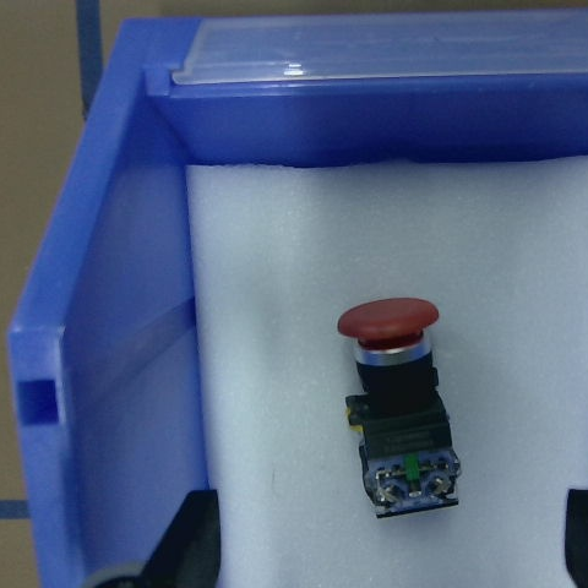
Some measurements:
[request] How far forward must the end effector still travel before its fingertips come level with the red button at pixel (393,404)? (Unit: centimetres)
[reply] 5.2
